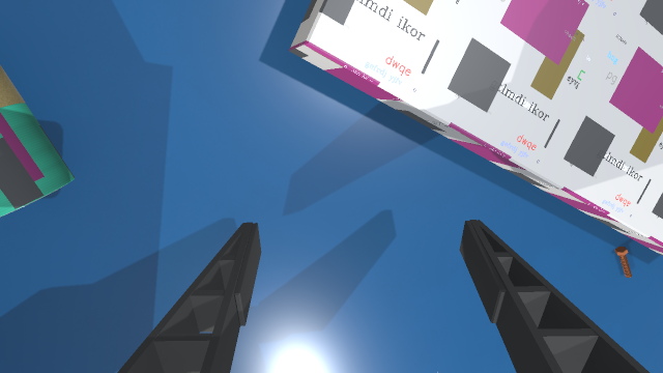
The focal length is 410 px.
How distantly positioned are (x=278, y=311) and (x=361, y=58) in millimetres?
100

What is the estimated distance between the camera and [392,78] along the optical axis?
12.6 centimetres

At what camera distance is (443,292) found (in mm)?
182

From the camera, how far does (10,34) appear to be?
116mm

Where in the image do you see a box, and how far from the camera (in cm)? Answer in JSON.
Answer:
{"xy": [519, 88], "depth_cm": 14.0}

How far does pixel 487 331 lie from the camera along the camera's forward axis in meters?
0.195

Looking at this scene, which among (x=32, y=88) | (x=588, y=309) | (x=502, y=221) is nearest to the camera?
(x=32, y=88)

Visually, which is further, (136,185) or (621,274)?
(621,274)

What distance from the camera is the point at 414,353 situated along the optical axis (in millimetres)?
185

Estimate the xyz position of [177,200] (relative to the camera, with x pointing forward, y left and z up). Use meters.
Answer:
(0.139, 0.053, -0.005)

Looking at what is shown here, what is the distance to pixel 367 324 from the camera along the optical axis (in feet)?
0.571

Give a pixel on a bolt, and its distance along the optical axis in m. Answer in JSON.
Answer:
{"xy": [624, 260], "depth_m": 0.207}

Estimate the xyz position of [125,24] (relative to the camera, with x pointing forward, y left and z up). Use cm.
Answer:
(12.3, 6.2, 4.9)

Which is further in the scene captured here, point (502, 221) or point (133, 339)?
point (502, 221)

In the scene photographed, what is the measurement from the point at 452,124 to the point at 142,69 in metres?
0.101

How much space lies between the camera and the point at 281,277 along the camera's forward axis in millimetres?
157

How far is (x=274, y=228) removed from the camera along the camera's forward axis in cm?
15.2

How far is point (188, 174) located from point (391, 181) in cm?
7.6

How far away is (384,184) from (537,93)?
0.063m
